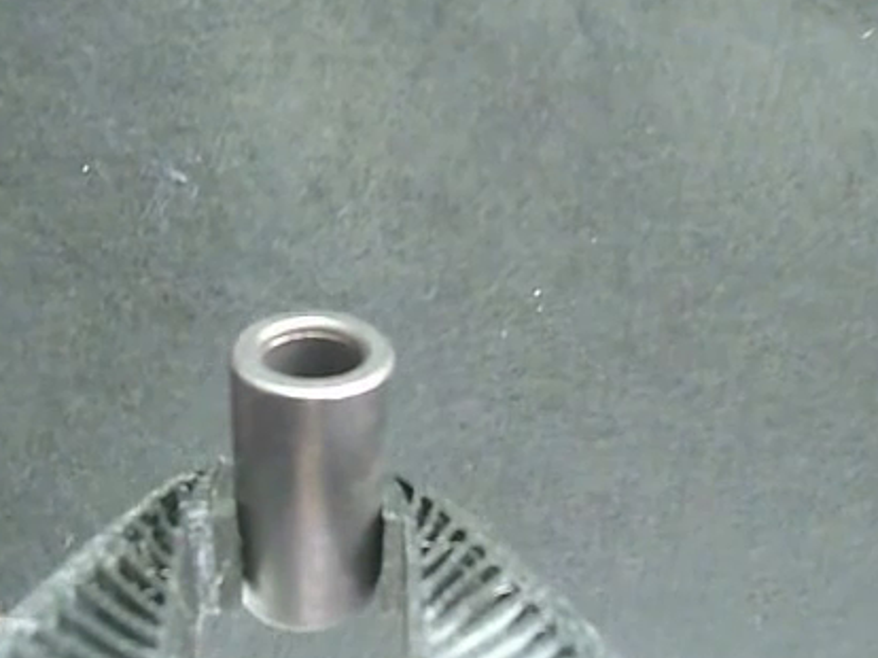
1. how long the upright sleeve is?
4.2 centimeters
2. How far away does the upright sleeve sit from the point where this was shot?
11.4 centimeters
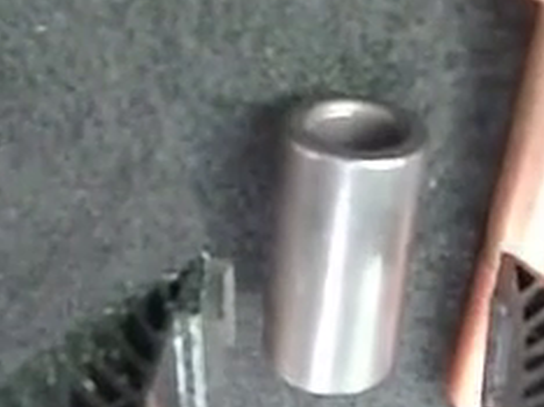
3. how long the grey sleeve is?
4.0 centimeters
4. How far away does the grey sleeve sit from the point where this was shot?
13.3 centimeters
